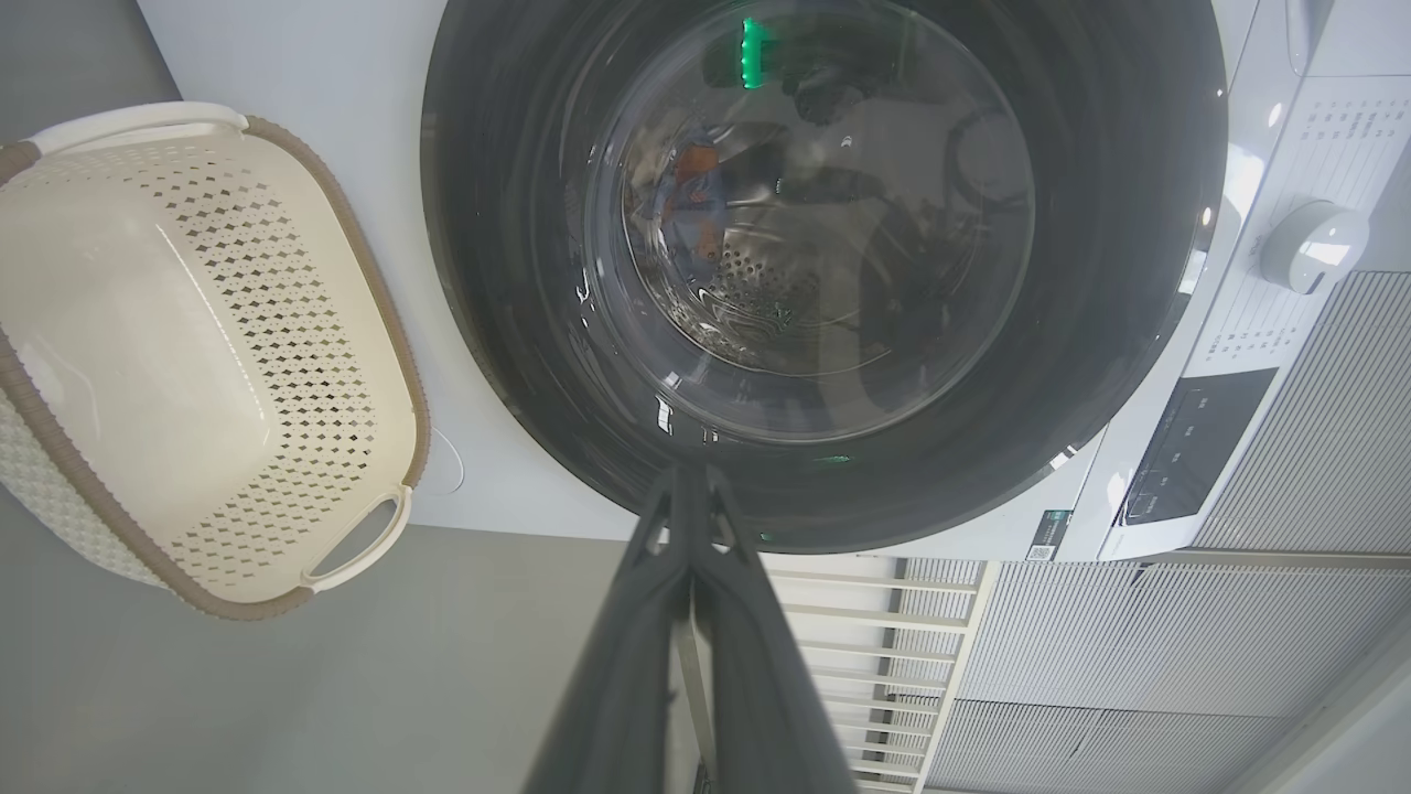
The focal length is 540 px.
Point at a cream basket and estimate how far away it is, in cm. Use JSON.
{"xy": [213, 406], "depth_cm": 42.0}
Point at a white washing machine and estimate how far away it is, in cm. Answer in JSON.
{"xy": [688, 178], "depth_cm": 36.0}
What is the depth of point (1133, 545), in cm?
45.1
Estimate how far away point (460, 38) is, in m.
0.285
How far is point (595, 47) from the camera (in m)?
0.292
